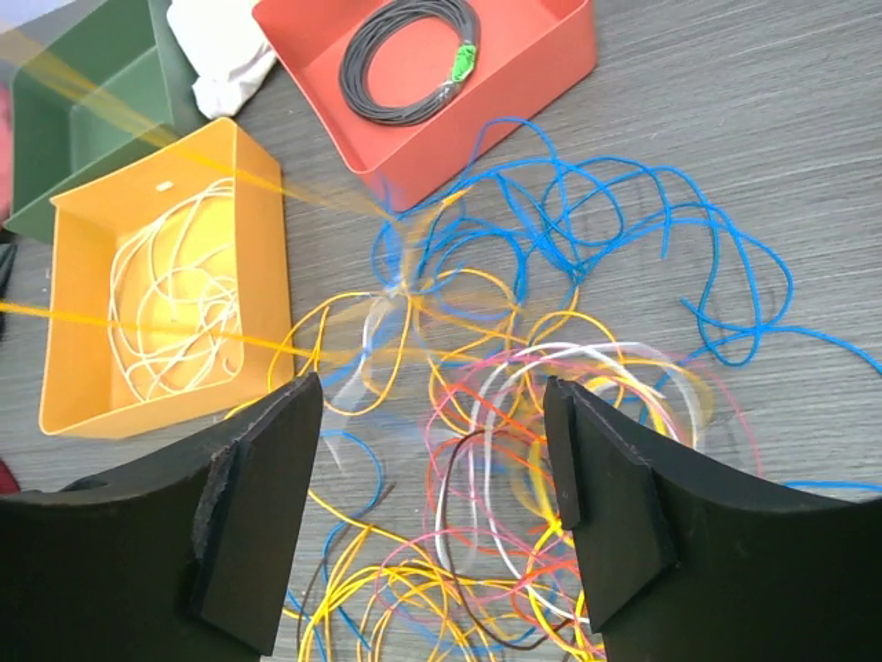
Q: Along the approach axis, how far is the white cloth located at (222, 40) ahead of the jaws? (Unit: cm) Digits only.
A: 39.4
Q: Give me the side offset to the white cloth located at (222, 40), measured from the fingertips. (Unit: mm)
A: left: 185
